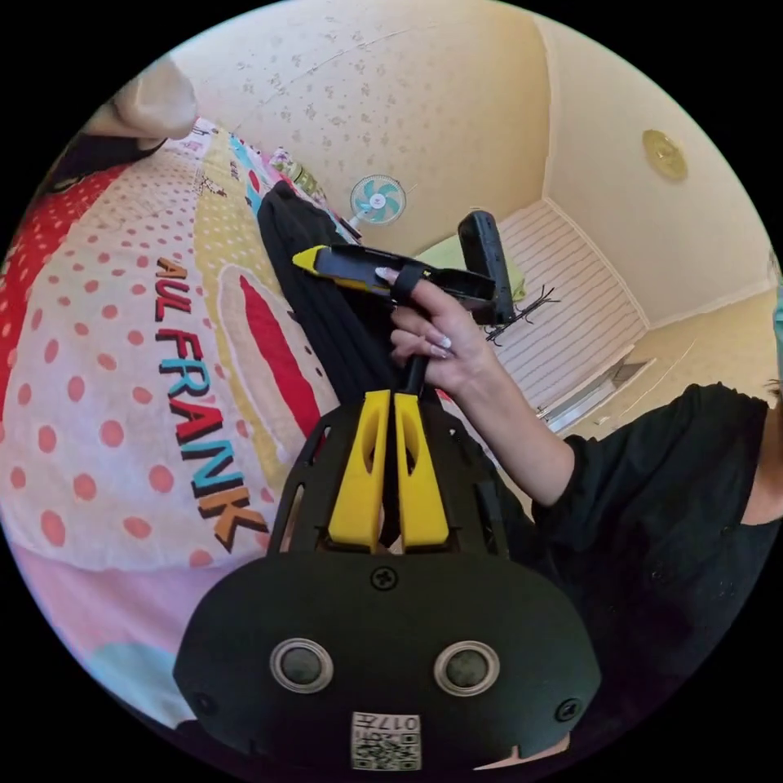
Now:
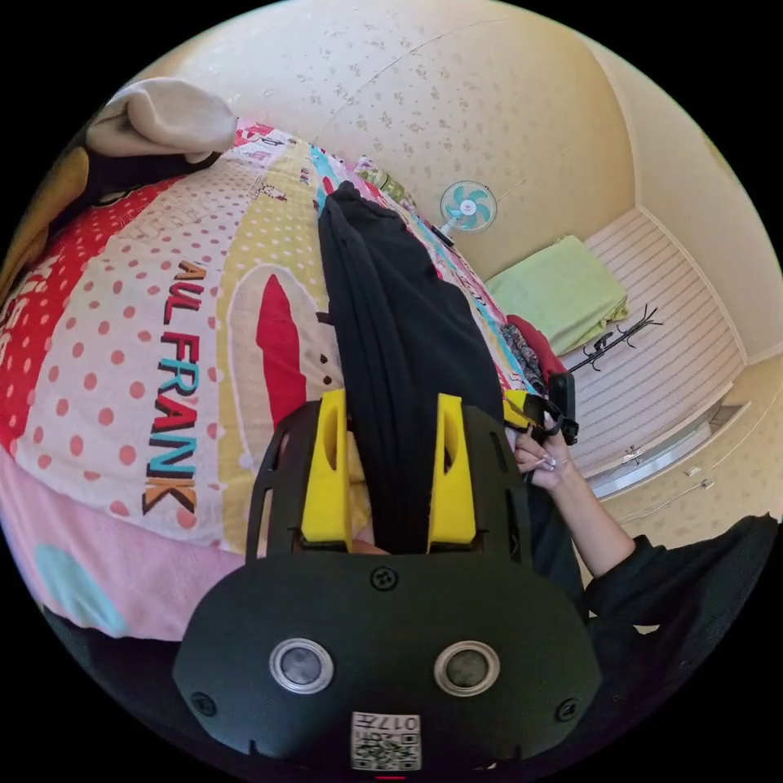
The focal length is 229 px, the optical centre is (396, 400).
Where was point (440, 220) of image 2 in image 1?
[348, 213]
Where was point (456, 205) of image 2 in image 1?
[365, 199]
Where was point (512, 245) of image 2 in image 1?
[416, 236]
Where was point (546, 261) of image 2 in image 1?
[449, 250]
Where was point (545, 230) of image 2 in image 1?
[449, 221]
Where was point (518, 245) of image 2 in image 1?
[422, 236]
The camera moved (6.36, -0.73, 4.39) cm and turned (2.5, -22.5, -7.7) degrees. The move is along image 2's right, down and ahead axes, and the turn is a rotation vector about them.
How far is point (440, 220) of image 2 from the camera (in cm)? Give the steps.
Match in image 1: (348, 213)
Lens distortion: too large to triangulate
Depth by eye ~ 147.9 cm
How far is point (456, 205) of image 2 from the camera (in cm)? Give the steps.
Match in image 1: (365, 199)
Lens distortion: too large to triangulate
Depth by eye ~ 121.9 cm
